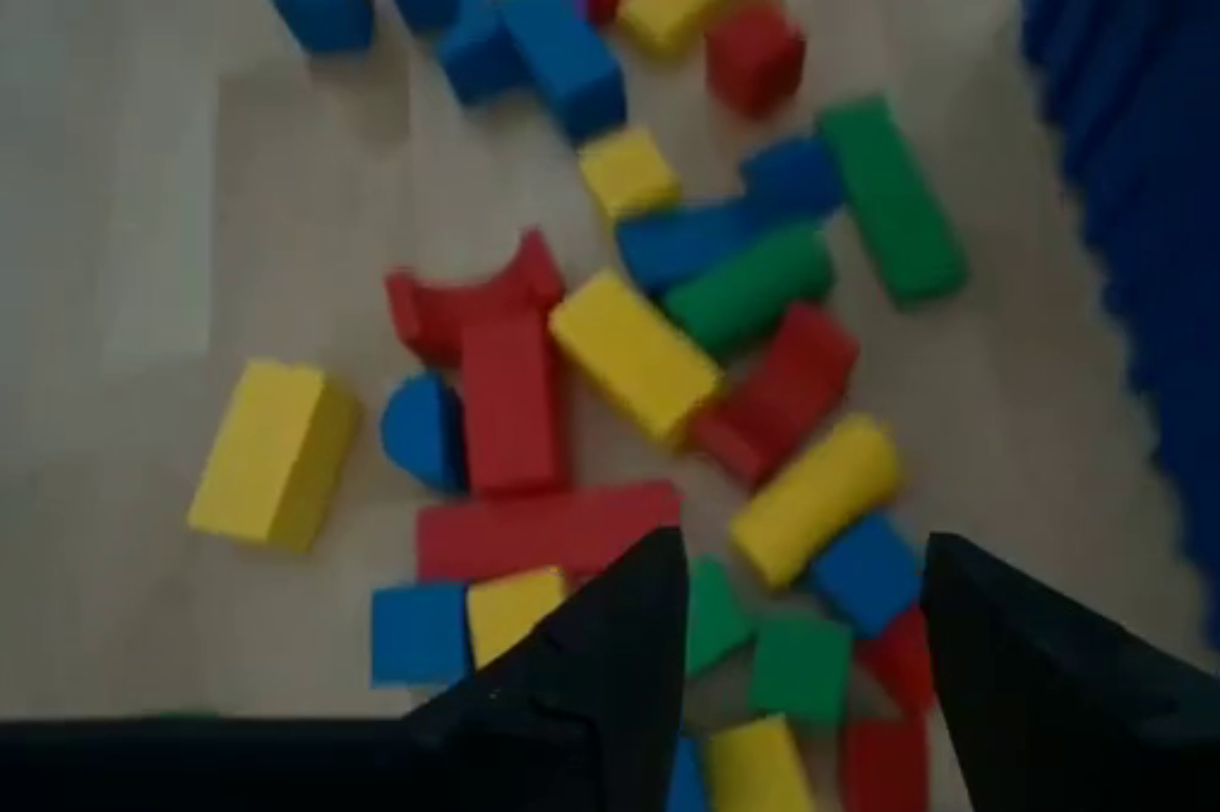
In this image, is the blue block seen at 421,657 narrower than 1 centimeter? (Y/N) N
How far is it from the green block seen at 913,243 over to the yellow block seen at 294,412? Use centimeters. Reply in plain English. Just about 23.2 centimeters.
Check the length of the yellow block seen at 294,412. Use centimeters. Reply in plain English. About 6.1 centimeters, I think.
